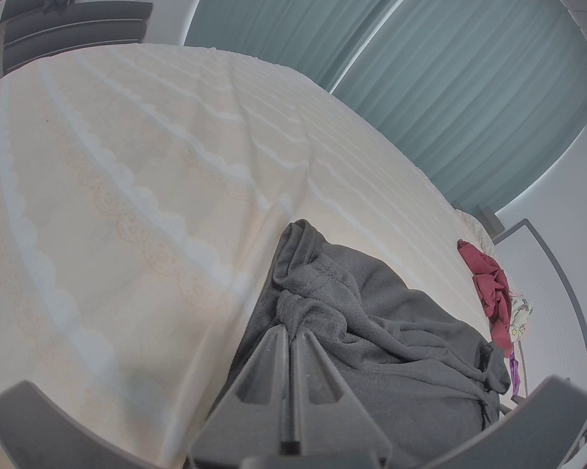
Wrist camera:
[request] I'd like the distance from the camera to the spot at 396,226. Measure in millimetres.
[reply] 293
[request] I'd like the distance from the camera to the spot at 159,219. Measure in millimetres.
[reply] 104
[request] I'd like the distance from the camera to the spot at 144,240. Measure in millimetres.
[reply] 92
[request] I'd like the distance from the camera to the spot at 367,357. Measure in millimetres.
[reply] 115
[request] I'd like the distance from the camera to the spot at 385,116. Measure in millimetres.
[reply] 1223
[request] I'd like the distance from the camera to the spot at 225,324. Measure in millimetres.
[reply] 92
